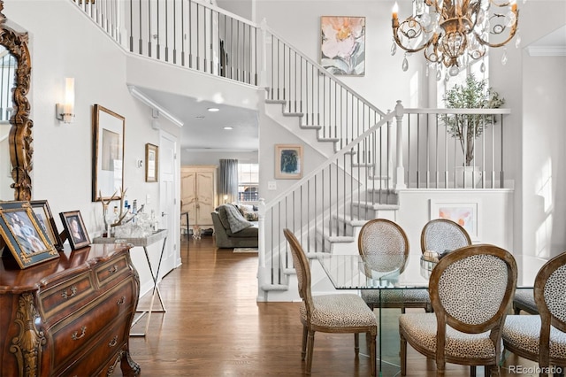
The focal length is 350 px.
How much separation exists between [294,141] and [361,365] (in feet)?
10.5

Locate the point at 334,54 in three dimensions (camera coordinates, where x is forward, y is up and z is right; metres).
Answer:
(6.30, 2.39, 0.92)

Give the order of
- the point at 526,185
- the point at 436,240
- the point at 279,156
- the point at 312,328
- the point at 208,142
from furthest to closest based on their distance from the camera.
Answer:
the point at 208,142 > the point at 279,156 > the point at 526,185 > the point at 436,240 > the point at 312,328

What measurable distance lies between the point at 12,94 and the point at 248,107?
3.01 metres

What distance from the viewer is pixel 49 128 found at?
8.40 ft

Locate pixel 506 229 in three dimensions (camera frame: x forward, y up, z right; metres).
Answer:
(4.14, -0.48, 2.61)

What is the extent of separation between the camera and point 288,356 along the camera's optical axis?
278 centimetres

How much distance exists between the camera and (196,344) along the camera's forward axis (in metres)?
2.96

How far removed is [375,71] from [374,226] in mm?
3993

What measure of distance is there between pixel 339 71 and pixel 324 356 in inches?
195

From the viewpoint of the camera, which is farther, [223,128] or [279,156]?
[223,128]

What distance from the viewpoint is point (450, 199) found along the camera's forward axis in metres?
4.08

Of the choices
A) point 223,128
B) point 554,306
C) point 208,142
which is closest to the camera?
point 554,306

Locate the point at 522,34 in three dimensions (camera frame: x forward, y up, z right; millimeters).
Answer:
(4012, 1751, 2714)

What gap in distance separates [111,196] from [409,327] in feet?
9.62

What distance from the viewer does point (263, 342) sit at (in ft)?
9.89

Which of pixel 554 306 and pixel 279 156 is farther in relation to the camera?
pixel 279 156

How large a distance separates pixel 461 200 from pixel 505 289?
247 cm

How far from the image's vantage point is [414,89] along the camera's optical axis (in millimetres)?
6379

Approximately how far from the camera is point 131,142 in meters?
4.19

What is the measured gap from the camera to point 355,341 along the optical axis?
9.21 ft

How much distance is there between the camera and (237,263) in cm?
625

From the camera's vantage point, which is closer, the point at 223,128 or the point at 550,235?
the point at 550,235
